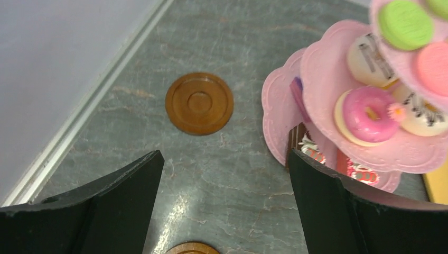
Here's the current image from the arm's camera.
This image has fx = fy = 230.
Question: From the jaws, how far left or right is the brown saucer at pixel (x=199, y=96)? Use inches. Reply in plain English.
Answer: The left/right displacement of the brown saucer at pixel (x=199, y=96) relative to the tool tip is 1.7 in left.

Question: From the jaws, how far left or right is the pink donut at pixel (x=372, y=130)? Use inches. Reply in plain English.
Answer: The left/right displacement of the pink donut at pixel (x=372, y=130) relative to the tool tip is 6.1 in right.

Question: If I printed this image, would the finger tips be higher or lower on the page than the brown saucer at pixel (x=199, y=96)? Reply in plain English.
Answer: In the image, the finger tips appear lower than the brown saucer at pixel (x=199, y=96).

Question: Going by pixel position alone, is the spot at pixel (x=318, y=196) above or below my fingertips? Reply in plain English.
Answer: In the frame, the spot at pixel (x=318, y=196) is below the fingertips.

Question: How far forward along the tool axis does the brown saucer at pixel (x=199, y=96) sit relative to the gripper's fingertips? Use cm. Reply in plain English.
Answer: To be level with the brown saucer at pixel (x=199, y=96), the gripper must still advance 19.7 cm.

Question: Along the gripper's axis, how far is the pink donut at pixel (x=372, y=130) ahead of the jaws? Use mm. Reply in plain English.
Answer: The approach-axis offset between the TCP and the pink donut at pixel (x=372, y=130) is 67 mm.

